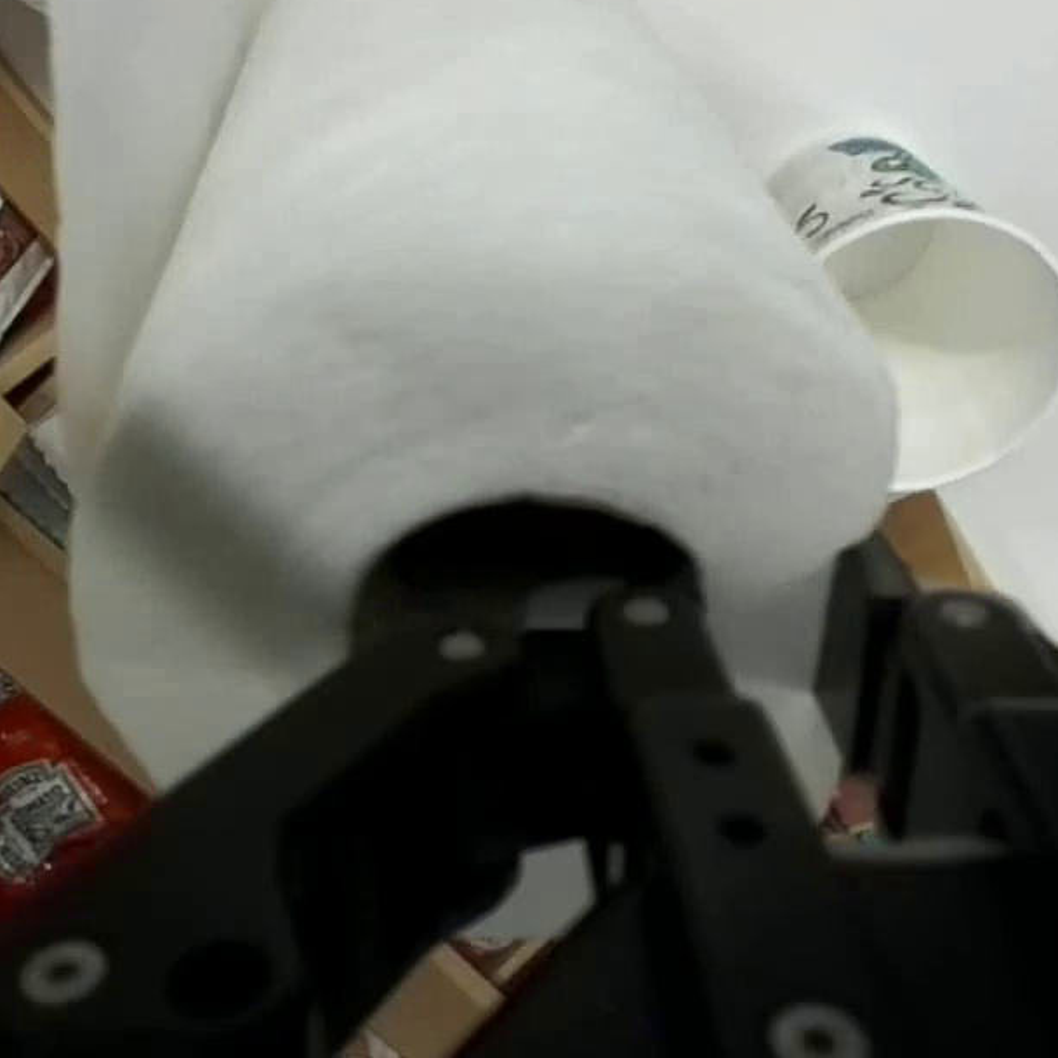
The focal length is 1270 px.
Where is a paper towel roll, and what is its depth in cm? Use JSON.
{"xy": [495, 304], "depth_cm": 13.3}
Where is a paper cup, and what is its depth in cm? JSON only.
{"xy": [951, 282], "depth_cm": 41.9}
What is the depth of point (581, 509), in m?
0.145
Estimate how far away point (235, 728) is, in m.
0.165
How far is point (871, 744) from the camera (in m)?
0.140
